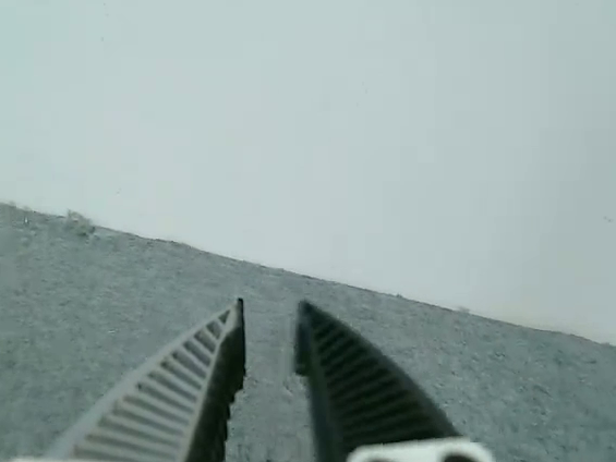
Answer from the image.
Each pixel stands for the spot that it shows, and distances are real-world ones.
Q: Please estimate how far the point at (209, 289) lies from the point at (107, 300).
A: About 7.8 centimetres
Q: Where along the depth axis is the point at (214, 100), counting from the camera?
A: About 41.8 centimetres
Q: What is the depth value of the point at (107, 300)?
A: About 36.0 centimetres
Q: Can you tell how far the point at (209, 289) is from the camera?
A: About 39.7 centimetres
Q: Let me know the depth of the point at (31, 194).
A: About 47.5 centimetres
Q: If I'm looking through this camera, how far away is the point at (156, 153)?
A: About 44.3 centimetres
